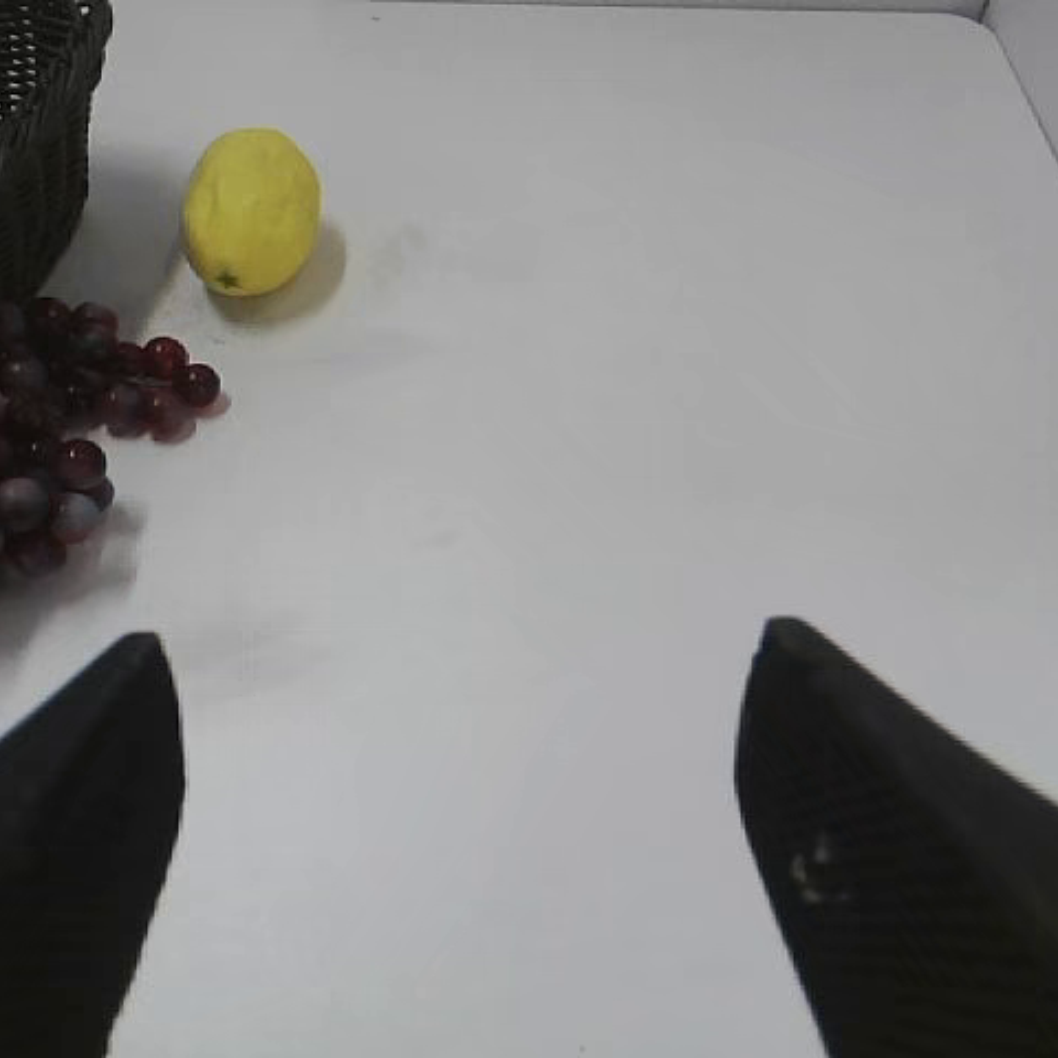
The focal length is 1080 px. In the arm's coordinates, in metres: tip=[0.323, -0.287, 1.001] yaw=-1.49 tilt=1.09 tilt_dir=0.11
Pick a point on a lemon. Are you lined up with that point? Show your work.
Lemon: pixel (254, 210)
Where the gripper would land if lowered straight down: below the picture
Error right in the picture ~ -0.094 m
Error up in the picture ~ 0.330 m
Picture right, in the arm's axes = (cos(yaw), sin(yaw)) = (cos(-1.49), sin(-1.49)) = (0.081, -0.997)
Picture up, in the arm's axes = (-sin(yaw), cos(yaw)) = (0.997, 0.081)
Move = error right * picture right + error up * picture up = -0.094 * (0.081, -0.997) + 0.330 * (0.997, 0.081) = (0.321, 0.120) m
New position = tip + move = (0.323, -0.287) + (0.321, 0.120) = (0.644, -0.167) m
Length of the move = sqrt(0.321**2 + 0.120**2) = 0.343 m
Lined up (within 0.02 m)? 0.343 >= 0.02, so no
